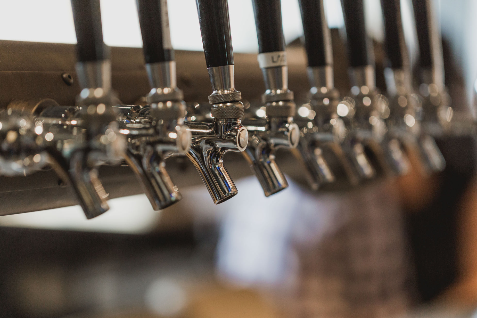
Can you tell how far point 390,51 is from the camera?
0.805 m
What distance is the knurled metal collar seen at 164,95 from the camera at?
0.507 m
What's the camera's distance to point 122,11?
0.779 m
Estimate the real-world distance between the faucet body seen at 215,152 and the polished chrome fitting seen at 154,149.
0.056 m
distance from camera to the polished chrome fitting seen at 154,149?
0.523 m
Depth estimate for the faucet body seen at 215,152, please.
0.551 m
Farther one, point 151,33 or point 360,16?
point 360,16
